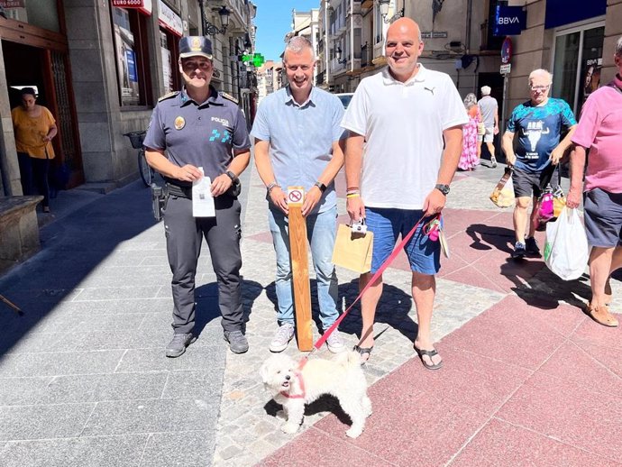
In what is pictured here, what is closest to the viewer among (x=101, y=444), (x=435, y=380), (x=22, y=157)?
(x=101, y=444)

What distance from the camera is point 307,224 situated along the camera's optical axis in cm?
364

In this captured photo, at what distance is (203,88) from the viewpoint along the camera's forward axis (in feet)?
11.1

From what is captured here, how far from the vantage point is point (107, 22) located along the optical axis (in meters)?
10.5

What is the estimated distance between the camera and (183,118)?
11.0 ft

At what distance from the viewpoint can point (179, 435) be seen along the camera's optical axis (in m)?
2.71

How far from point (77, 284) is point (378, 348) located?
10.3ft

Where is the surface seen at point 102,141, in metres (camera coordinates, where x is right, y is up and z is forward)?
(-4.20, 1.86, 10.40)

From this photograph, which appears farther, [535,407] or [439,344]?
[439,344]

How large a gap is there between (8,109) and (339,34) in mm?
46697

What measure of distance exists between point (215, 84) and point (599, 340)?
24409 millimetres

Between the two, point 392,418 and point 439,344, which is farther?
point 439,344

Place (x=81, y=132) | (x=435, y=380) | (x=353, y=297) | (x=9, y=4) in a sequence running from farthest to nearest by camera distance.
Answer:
1. (x=81, y=132)
2. (x=9, y=4)
3. (x=353, y=297)
4. (x=435, y=380)

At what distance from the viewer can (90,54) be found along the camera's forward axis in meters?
10.0

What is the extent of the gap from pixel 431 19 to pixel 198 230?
922 inches

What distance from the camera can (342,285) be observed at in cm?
494

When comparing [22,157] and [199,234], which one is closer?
[199,234]

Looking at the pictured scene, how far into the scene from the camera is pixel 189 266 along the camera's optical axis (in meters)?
3.57

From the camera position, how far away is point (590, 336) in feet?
12.4

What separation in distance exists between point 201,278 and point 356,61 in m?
39.2

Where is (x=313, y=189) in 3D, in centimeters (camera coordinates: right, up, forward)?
(1, 29, 338)

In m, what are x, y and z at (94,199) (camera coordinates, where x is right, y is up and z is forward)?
(-3.96, 0.62, 9.45)

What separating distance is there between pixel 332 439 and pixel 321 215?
1499mm
